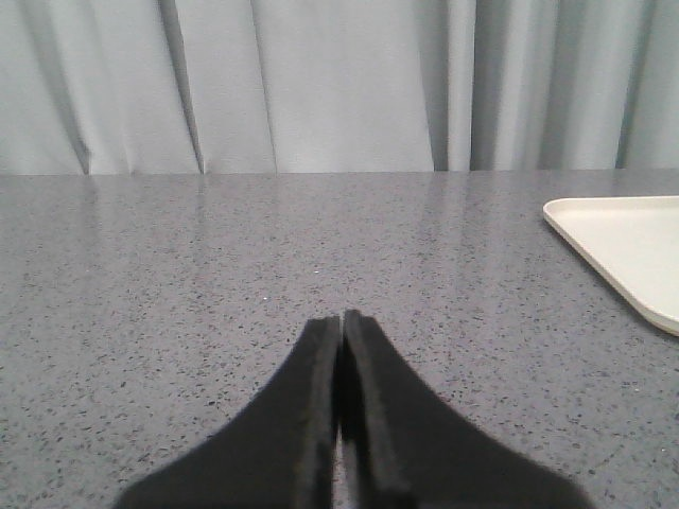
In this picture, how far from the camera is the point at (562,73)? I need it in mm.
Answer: 612
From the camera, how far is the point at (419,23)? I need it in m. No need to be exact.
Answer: 0.56
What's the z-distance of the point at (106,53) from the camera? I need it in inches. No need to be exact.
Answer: 22
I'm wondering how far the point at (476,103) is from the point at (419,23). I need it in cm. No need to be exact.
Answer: 12
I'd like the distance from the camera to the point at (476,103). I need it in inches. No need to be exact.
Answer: 24
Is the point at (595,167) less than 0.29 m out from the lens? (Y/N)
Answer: N
